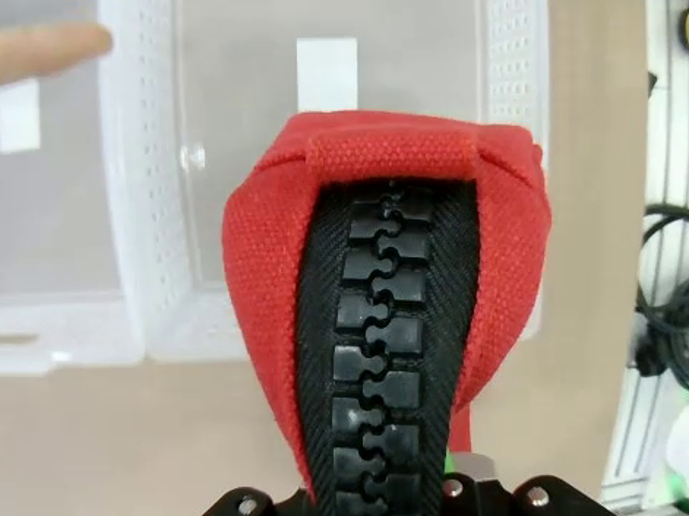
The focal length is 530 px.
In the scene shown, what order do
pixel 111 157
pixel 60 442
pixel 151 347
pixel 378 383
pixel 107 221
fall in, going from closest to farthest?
pixel 378 383, pixel 111 157, pixel 151 347, pixel 107 221, pixel 60 442

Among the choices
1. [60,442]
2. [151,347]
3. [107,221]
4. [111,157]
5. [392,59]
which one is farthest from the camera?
[60,442]

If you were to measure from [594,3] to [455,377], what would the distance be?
0.324m

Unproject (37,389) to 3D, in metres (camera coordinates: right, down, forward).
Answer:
(-0.241, 0.100, 0.359)

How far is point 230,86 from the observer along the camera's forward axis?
0.305m

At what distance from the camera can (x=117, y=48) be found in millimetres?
233

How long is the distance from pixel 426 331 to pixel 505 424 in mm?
344

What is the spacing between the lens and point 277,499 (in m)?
0.390

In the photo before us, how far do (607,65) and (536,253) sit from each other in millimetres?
291

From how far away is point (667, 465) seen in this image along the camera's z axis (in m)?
0.549

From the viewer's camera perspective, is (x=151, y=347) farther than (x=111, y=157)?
Yes

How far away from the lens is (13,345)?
28.2 centimetres

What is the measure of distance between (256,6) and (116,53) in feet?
0.320

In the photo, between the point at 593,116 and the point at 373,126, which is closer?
the point at 373,126

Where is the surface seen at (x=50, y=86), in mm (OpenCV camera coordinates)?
(-192, -113, 299)

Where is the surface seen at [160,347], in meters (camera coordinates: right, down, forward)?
(-0.100, 0.048, 0.274)

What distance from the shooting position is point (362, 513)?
0.246ft

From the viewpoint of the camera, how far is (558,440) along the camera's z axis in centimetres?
38.5

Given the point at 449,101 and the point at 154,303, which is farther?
the point at 449,101

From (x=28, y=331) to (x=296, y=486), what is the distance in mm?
230

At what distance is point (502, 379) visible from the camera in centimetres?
36.7

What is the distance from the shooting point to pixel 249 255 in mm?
87

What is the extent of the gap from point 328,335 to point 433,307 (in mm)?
16
